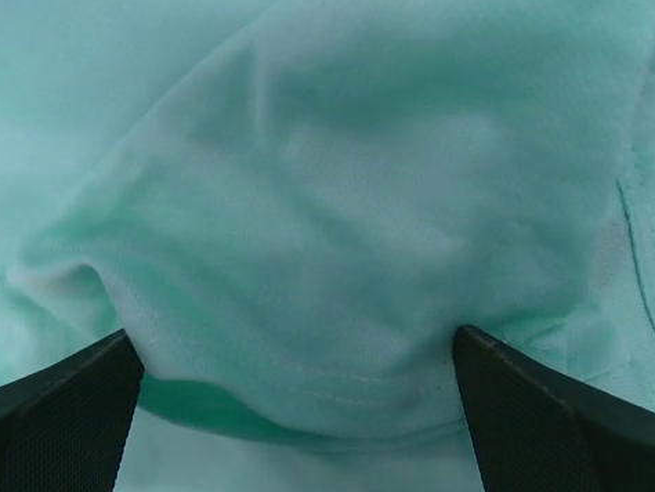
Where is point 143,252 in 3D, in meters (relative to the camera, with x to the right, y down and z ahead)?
(-0.049, 0.002, 0.142)

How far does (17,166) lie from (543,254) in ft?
0.473

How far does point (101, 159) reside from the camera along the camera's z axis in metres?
0.146

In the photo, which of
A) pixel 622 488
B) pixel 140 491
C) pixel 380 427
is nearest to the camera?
pixel 622 488

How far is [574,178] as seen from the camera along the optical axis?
0.428 ft

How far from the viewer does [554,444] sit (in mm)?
90

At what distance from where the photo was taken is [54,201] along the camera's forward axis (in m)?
0.149

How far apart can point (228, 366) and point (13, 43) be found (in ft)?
0.351

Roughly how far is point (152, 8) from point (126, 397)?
99mm

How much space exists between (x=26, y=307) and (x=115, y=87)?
0.226 feet

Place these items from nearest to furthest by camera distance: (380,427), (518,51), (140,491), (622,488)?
1. (622,488)
2. (518,51)
3. (380,427)
4. (140,491)

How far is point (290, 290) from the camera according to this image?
0.141m

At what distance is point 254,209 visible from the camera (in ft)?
0.456

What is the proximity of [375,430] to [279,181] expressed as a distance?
74mm

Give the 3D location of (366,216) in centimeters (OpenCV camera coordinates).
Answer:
(1.0, -0.7, 13.6)

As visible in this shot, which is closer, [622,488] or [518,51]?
[622,488]

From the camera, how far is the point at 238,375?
0.473 ft

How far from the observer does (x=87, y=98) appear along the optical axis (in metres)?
0.147

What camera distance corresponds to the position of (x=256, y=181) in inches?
5.44

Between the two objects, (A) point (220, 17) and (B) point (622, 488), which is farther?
(A) point (220, 17)

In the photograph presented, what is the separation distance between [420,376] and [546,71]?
81 millimetres

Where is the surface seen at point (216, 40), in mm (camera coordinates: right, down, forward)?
(-28, -52, 138)

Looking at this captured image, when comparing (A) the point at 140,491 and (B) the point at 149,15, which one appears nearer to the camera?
(B) the point at 149,15
